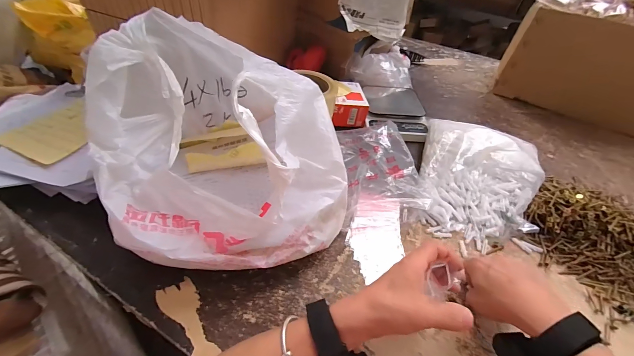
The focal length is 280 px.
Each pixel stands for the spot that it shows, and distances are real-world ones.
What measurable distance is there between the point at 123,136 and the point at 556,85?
0.951m

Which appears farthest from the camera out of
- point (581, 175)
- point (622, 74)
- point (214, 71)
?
point (622, 74)

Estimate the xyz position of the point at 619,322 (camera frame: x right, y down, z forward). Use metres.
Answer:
(0.391, 0.187, 0.362)

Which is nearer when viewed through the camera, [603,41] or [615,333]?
[615,333]

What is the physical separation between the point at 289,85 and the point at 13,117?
1.851ft

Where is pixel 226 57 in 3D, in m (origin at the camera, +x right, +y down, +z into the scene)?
(-0.127, -0.169, 0.393)

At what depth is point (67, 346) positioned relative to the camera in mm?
421

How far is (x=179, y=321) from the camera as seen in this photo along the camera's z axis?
1.063 ft

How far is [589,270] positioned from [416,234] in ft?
0.810

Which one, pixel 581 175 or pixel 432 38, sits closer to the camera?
pixel 581 175

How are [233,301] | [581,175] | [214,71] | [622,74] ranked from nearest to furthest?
[233,301] → [214,71] → [581,175] → [622,74]

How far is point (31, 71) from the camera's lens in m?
1.410

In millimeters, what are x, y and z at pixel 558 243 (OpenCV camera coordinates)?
(376, 102, 438)

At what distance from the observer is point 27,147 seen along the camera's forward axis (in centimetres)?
45.3

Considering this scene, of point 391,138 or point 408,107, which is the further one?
point 408,107

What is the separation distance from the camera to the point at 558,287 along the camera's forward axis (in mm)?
396

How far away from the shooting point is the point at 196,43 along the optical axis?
38.3 cm

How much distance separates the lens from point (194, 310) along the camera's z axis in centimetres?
33.5

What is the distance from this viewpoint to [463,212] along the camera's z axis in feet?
1.561

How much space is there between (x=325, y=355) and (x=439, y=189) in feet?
1.162

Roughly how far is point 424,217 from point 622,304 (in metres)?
0.270

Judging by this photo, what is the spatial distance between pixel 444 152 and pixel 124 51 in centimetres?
51.1

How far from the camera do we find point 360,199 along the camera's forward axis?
1.606 ft
